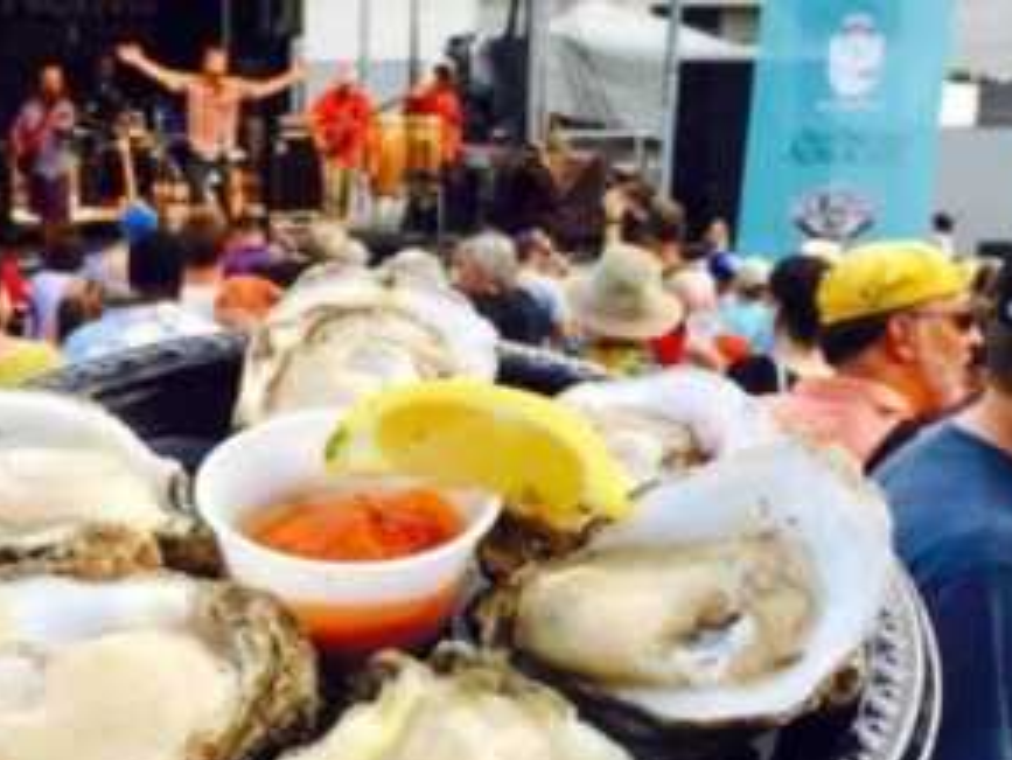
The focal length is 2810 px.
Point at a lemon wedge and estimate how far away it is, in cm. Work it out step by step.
Position in the image: (484, 450)
Opposite edges: (344, 418), (632, 485)
Size in pixels = sqrt((632 - 344)^2 + (485 - 418)^2) = 296 px
Actual size ≈ 6.0 cm
Distance = focal length * actual size / size in pixels = 2810 * 6.0 / 296 = 57.0 cm
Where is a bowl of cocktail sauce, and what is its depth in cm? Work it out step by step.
Position in the image: (341, 537)
Opposite edges: (201, 467), (460, 597)
Size in pixels = sqrt((460 - 201)^2 + (597 - 467)^2) = 290 px
Actual size ≈ 5.9 cm
Distance = focal length * actual size / size in pixels = 2810 * 5.9 / 290 = 57.2 cm
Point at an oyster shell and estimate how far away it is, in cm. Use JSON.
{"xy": [75, 691], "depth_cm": 55.3}
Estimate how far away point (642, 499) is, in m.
0.58
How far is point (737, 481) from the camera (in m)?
0.58
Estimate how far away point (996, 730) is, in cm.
77.0
